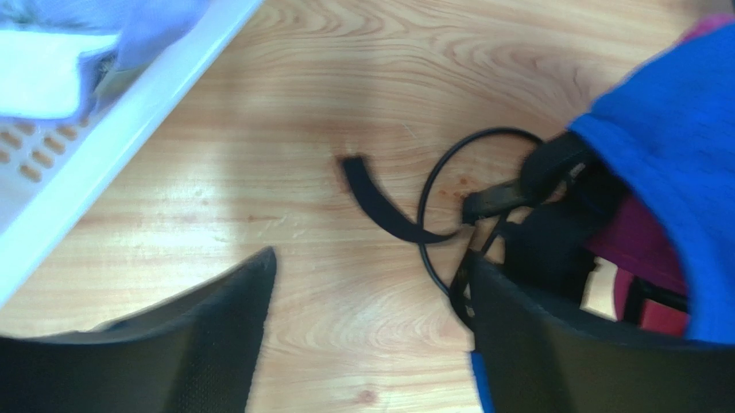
Please compare the spot at x=250, y=39 and the spot at x=454, y=98 and say which is nearer to the camera.
=> It looks like the spot at x=250, y=39 is nearer.
Depth estimate for the loose black strap at x=379, y=202, please.
=> Looks like 264 millimetres.
So is the spot at x=453, y=343 further from the camera than 100 millimetres, would you say? Yes or no?
=> Yes
